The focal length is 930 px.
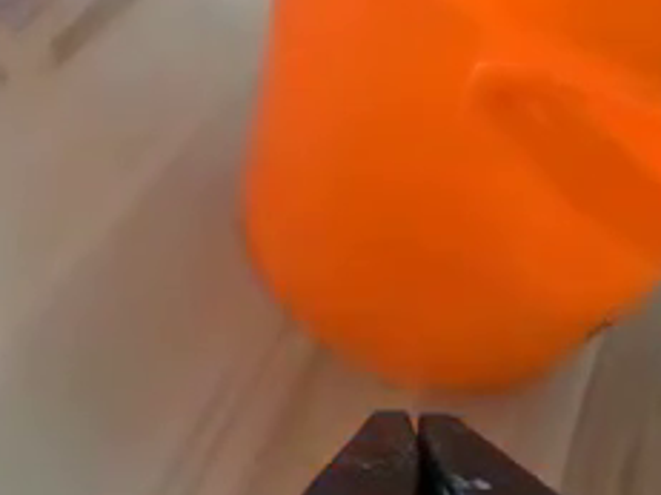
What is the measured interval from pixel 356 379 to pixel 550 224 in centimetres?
8.3

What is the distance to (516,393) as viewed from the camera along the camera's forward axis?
25.1 centimetres

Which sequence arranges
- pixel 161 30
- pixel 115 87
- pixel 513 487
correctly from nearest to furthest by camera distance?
pixel 513 487, pixel 115 87, pixel 161 30

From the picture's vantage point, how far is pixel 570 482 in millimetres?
237

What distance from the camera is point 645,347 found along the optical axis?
276 millimetres

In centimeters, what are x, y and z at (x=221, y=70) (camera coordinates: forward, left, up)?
(29.5, 3.4, 5.5)

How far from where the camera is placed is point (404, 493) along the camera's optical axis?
0.08 metres

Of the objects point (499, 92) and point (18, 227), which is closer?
point (499, 92)

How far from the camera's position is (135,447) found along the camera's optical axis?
20.8cm

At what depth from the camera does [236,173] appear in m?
0.27

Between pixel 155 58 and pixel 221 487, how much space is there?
0.465 feet

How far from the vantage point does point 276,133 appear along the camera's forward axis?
213mm

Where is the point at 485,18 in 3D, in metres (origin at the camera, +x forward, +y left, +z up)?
(0.145, -0.024, 0.035)

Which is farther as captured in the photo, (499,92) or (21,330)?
(21,330)

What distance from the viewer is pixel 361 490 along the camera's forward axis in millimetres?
80

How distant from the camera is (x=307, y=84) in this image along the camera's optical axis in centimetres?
18.9

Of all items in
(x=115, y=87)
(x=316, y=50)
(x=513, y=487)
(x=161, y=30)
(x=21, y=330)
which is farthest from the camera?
(x=161, y=30)

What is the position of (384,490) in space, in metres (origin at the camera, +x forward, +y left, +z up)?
(0.080, -0.005, -0.021)

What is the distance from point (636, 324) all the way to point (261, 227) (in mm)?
122

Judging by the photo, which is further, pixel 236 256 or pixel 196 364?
pixel 236 256

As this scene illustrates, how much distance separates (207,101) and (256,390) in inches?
3.91

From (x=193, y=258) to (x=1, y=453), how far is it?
72mm

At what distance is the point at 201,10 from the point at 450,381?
0.15 m
